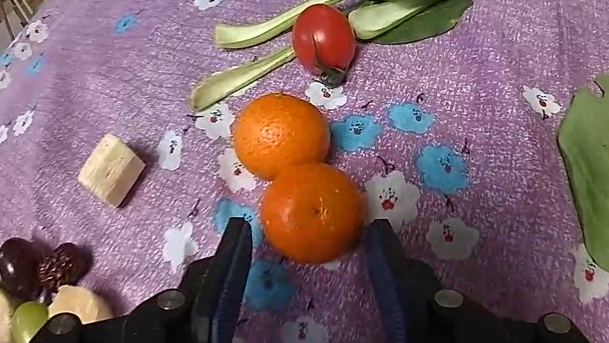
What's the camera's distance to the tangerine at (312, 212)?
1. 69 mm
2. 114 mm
2
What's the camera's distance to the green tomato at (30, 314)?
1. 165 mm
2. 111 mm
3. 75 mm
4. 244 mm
2
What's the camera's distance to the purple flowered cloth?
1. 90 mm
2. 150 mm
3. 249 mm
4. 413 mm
2
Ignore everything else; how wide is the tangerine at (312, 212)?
33 mm
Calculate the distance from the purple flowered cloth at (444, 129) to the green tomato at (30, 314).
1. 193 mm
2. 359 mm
1
